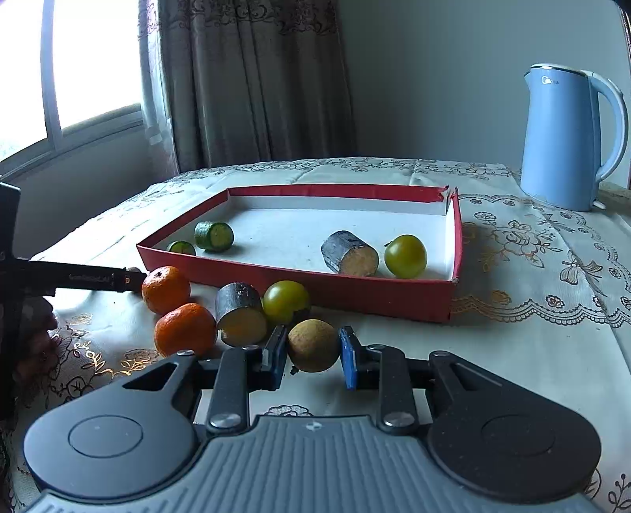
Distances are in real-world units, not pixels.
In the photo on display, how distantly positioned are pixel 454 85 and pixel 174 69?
101.6 cm

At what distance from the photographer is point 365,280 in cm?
18.6

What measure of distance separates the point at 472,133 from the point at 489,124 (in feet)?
0.29

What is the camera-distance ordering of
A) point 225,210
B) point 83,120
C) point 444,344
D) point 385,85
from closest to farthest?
point 444,344 → point 225,210 → point 83,120 → point 385,85

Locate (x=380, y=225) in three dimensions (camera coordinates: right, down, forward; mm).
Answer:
(75, -42, 323)

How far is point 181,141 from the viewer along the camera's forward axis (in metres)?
0.83

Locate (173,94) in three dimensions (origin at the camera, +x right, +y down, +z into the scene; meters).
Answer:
(-0.446, -0.538, 0.751)

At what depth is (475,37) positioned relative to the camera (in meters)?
0.74

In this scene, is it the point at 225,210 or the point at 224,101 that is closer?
the point at 225,210

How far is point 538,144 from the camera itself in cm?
34.3

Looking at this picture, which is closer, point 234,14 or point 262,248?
point 262,248

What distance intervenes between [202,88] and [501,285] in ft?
3.15

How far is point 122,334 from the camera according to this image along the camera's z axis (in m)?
0.21

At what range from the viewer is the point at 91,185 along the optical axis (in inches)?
31.17

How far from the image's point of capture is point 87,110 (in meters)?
0.73

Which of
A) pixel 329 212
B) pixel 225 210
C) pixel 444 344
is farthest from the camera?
pixel 225 210

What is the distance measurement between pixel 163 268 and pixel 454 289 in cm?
22.8

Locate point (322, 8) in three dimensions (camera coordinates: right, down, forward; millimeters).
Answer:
(42, -1197, 1005)

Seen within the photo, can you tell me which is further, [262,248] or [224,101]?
[224,101]

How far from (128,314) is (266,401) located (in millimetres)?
171

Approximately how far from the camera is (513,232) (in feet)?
0.91

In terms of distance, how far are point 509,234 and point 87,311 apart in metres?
0.47

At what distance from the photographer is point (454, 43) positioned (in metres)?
0.81
